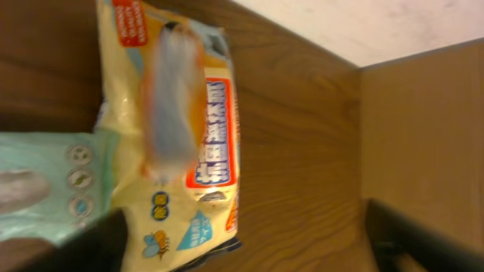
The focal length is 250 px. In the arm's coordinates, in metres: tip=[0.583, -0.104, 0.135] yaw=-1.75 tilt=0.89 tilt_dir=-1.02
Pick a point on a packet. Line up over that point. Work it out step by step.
Packet: pixel (178, 202)
Where the gripper would land: (154, 201)
Gap right in the picture ≈ 0.015 m
Gap up in the picture ≈ -0.002 m
Picture right, in the arm's axes = (cos(yaw), sin(yaw)) = (cos(-1.75), sin(-1.75)) = (-0.178, -0.984)
Picture up, in the arm's axes = (-sin(yaw), cos(yaw)) = (0.984, -0.178)
Move = gap right × picture right + gap up × picture up = 0.015 × (-0.178, -0.984) + (-0.002) × (0.984, -0.178) = (-0.005, -0.014) m
New position = tip + move = (0.583, -0.104) + (-0.005, -0.014) = (0.578, -0.118) m
Length of the move = √((-0.005)² + (-0.014)²) = 0.015 m
Lined up already (within 0.02 m)? 0.015 < 0.02, so yes
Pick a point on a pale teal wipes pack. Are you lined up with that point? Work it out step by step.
Pale teal wipes pack: pixel (56, 165)
Where the gripper would land: (154, 201)
Gap right in the picture ≈ -0.046 m
Gap up in the picture ≈ 0.021 m
Picture right, in the arm's axes = (cos(yaw), sin(yaw)) = (cos(-1.75), sin(-1.75)) = (-0.178, -0.984)
Picture up, in the arm's axes = (-sin(yaw), cos(yaw)) = (0.984, -0.178)
Move = gap right × picture right + gap up × picture up = -0.046 × (-0.178, -0.984) + 0.021 × (0.984, -0.178) = (0.029, 0.042) m
New position = tip + move = (0.583, -0.104) + (0.029, 0.042) = (0.612, -0.062) m
Length of the move = √(0.029² + 0.042²) = 0.051 m
Lined up (within 0.02 m)? 0.051 ≥ 0.02, so no
